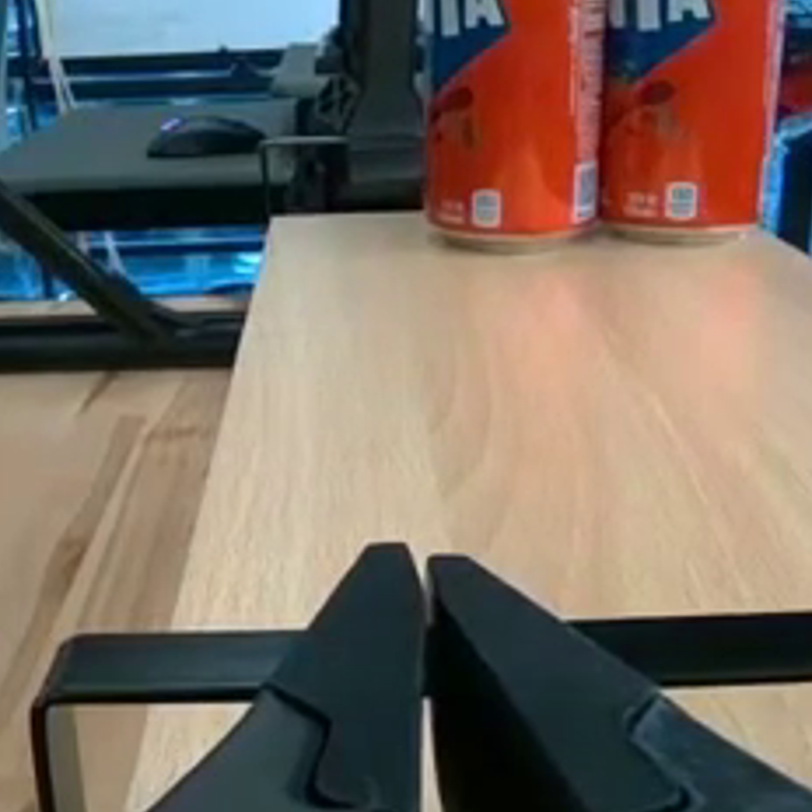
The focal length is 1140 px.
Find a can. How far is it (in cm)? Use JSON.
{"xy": [512, 113], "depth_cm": 40.5}
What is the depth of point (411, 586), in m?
0.094
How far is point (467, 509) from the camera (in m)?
0.222
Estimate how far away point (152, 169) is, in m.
1.202
